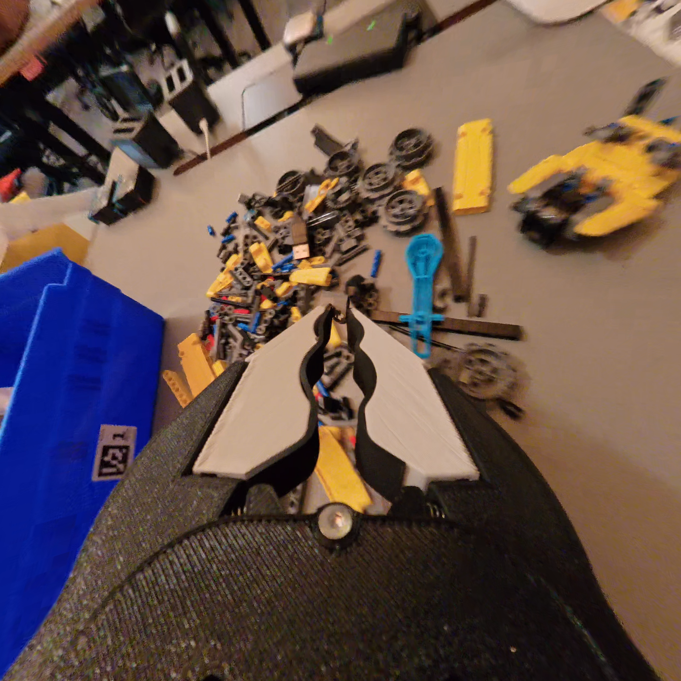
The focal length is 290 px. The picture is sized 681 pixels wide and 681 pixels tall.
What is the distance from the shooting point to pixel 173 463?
66 mm

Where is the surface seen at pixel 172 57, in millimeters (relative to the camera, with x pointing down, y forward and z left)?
(-2358, 2382, 1400)

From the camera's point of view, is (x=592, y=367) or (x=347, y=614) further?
(x=592, y=367)

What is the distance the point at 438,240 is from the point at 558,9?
25.0 cm

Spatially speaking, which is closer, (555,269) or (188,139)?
(555,269)

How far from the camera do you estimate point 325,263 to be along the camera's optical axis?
0.833 ft

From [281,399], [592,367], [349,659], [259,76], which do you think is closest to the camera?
[349,659]

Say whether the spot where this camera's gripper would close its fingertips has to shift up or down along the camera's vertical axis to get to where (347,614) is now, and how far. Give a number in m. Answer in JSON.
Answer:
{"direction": "down", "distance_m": 0.054}

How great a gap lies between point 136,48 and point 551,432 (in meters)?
2.270

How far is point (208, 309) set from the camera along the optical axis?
281mm

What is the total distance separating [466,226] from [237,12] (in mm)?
3585

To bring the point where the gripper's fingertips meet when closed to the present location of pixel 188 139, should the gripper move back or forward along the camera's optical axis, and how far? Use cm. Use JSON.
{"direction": "forward", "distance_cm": 27.1}

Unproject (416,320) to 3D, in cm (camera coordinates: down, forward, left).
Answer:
(-1.4, 19.4, -5.2)

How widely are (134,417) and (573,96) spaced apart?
443 mm

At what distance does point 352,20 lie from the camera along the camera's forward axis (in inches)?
14.65

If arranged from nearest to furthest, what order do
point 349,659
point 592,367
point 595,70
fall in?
point 349,659 → point 592,367 → point 595,70

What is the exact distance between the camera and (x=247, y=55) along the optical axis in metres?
1.966

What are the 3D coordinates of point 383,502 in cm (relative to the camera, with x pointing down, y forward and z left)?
(10.0, 17.7, -2.7)

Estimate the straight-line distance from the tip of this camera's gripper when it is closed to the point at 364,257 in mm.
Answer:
108

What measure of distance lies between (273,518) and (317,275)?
0.202 meters

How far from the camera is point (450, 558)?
0.047 metres

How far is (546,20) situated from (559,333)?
296 millimetres

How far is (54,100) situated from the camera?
10.635 ft

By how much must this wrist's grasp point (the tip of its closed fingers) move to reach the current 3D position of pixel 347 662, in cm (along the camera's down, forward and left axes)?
(5.7, -11.5, -0.1)

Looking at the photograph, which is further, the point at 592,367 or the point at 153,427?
the point at 153,427

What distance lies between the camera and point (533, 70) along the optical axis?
245 millimetres

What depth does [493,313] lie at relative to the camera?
19.2cm
